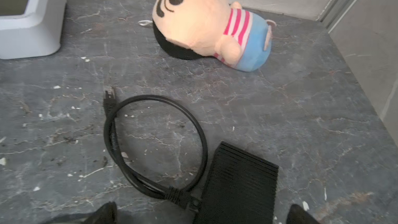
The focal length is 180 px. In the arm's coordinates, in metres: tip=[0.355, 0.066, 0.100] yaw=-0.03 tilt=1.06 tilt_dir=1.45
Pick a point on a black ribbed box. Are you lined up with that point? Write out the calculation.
Black ribbed box: at (233, 212)
Spot straight below the gripper: (185, 222)
Offset right in the picture ≈ 0.040 m
Offset up in the picture ≈ 0.006 m
Picture right, in the arm's axes = (cos(yaw), sin(yaw)) = (cos(-0.03), sin(-0.03)) = (1.000, -0.030)
Picture up, in the arm's axes = (-sin(yaw), cos(yaw)) = (0.030, 1.000)
Move = offset right × picture right + offset up × picture up = 0.040 × (1.000, -0.030) + 0.006 × (0.030, 1.000) = (0.040, 0.005) m
Goal = tip + move = (0.355, 0.066) + (0.040, 0.005) = (0.395, 0.071) m
Length of the move = √(0.040² + 0.005²) = 0.040 m
Lined up (within 0.02 m)? 0.040 ≥ 0.02, so no
